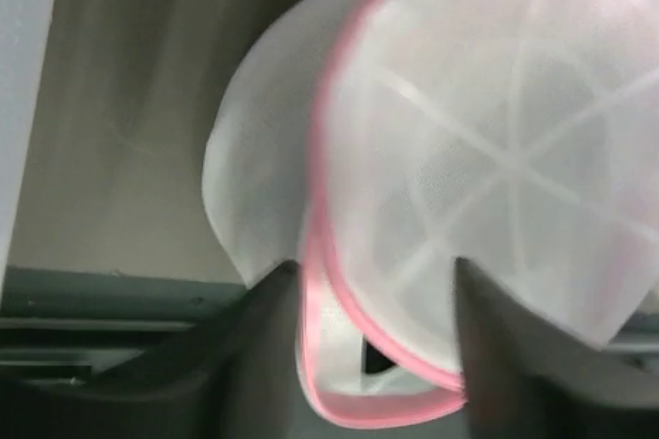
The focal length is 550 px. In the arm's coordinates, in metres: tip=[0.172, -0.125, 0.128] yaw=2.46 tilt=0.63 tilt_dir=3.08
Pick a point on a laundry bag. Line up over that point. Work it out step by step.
Laundry bag: at (481, 99)
Spot straight below the gripper: (347, 242)
Gap right in the picture: about 0.064 m
Gap up in the picture: about 0.026 m
Picture right, in the arm's axes = (cos(yaw), sin(yaw)) = (cos(2.46), sin(2.46)) = (-0.777, 0.630)
Picture up, in the arm's axes = (-sin(yaw), cos(yaw)) = (-0.630, -0.777)
Move = gap right * picture right + gap up * picture up = 0.064 * (-0.777, 0.630) + 0.026 * (-0.630, -0.777) = (-0.066, 0.020) m
Goal = tip + move = (0.172, -0.125) + (-0.066, 0.020) = (0.106, -0.105) m
Distance to move = sqrt((-0.066)^2 + 0.020^2) = 0.069 m
Lined up already (within 0.02 m)? 0.069 >= 0.02, so no
